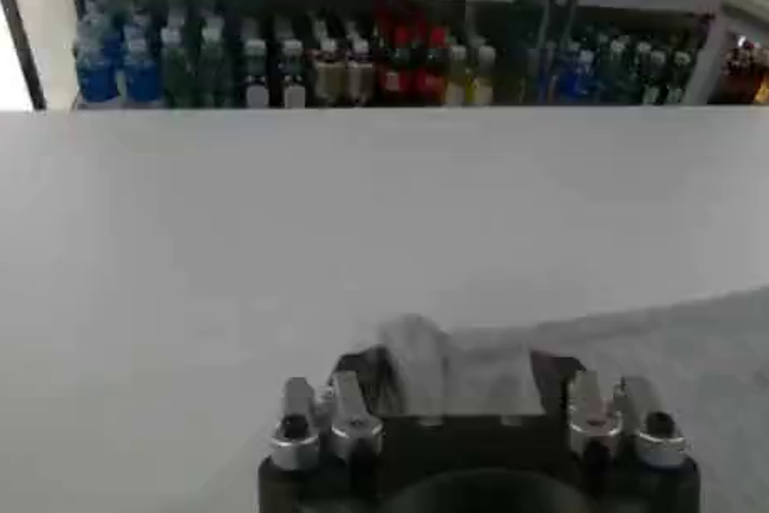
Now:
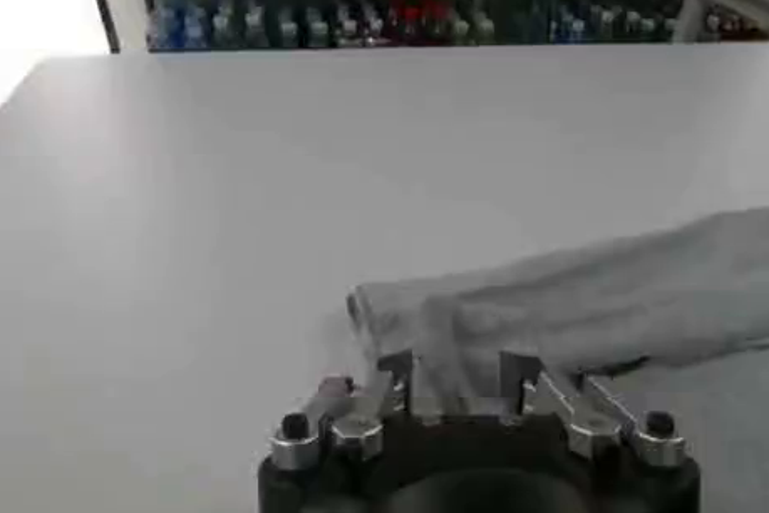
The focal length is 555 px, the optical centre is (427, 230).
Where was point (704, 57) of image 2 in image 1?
out of view
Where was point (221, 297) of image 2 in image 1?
out of view
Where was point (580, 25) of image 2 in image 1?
[589, 57]
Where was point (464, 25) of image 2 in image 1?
[462, 51]
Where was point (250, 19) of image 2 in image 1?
[207, 33]
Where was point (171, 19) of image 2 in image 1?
[107, 28]
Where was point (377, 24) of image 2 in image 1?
[362, 45]
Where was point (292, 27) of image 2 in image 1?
[259, 45]
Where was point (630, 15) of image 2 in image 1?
[640, 46]
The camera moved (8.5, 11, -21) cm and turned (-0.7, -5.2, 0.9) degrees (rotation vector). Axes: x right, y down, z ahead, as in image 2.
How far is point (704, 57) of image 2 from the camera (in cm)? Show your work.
Same point in image 1: out of view, so can't triangulate
Depth by eye ≈ 70.1 cm
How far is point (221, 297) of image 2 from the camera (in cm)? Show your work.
Same point in image 1: out of view, so can't triangulate
Depth by eye ≈ 31.8 cm
